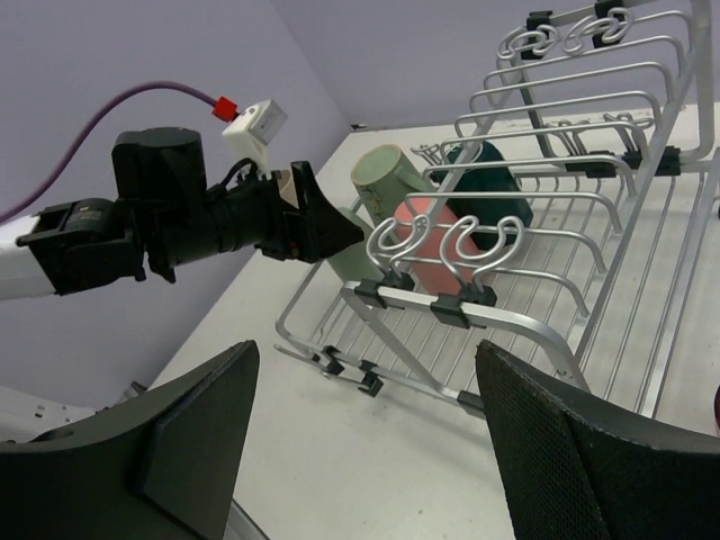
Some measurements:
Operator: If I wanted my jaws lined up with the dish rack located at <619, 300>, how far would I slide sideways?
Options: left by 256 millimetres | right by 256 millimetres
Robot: right by 256 millimetres
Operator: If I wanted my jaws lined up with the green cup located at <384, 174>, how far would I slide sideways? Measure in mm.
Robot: Right by 19 millimetres.
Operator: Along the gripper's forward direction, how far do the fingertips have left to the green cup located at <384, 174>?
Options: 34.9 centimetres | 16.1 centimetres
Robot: 34.9 centimetres
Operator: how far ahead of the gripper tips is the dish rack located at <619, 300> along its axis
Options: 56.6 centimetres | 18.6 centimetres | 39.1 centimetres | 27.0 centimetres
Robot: 18.6 centimetres
